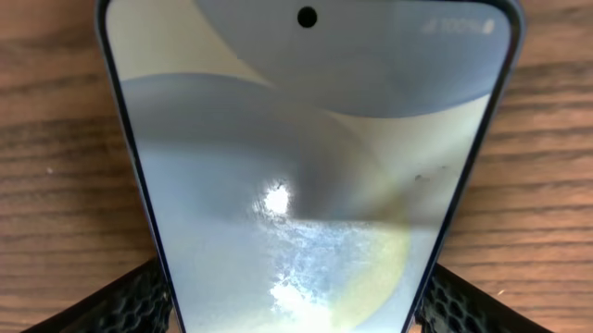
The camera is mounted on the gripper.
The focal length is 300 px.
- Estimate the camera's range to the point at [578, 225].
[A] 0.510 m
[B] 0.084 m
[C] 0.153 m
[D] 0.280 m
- [B] 0.084 m
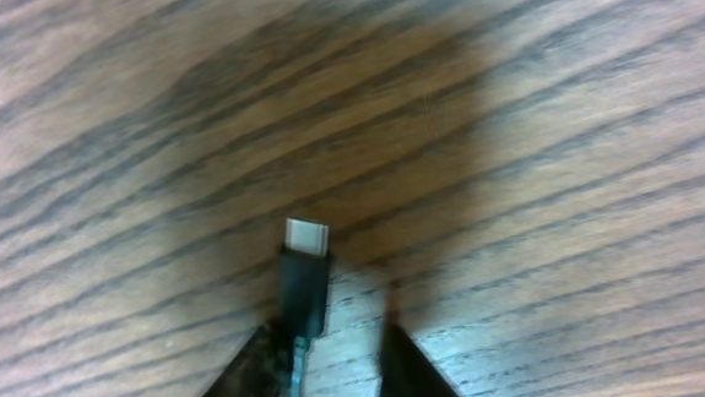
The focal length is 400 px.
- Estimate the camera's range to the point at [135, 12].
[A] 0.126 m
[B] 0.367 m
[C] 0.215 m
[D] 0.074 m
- [D] 0.074 m
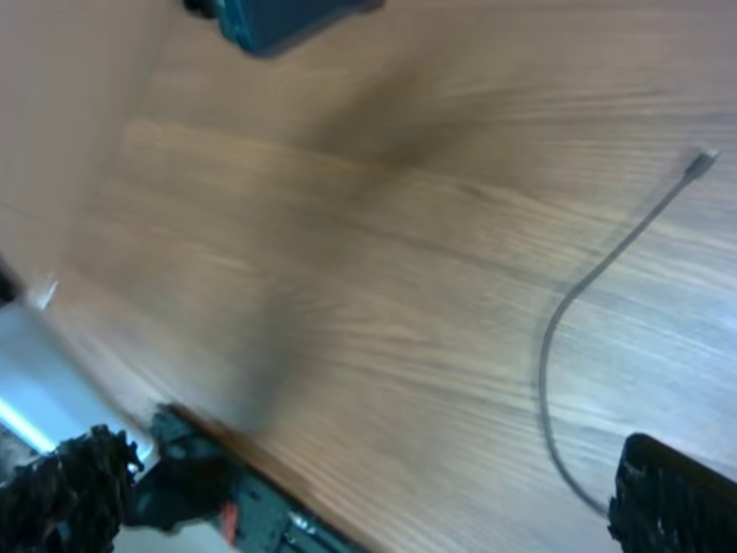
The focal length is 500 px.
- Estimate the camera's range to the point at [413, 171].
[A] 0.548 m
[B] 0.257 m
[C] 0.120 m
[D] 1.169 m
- [A] 0.548 m
